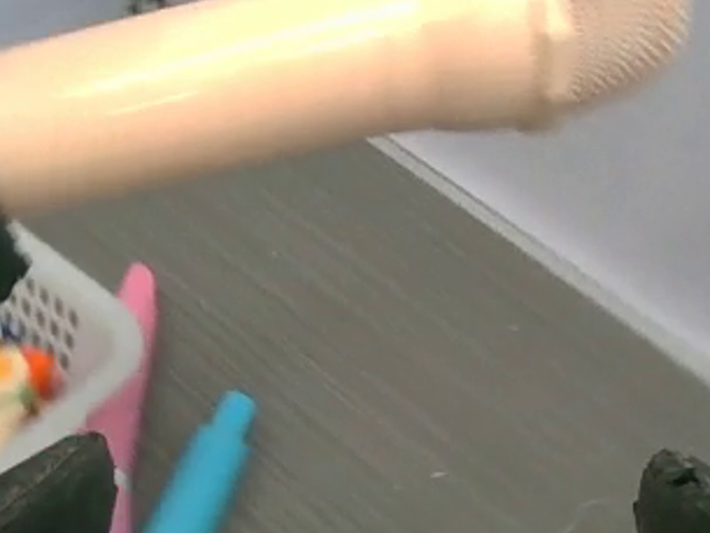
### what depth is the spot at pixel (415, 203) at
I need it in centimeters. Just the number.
77.0

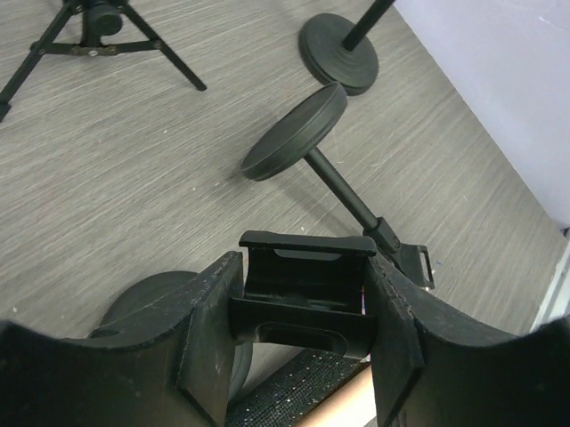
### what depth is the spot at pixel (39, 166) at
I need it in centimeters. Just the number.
29.3

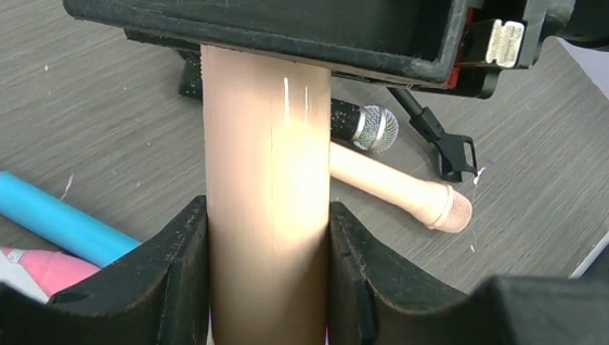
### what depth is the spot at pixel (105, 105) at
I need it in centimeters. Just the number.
44.0

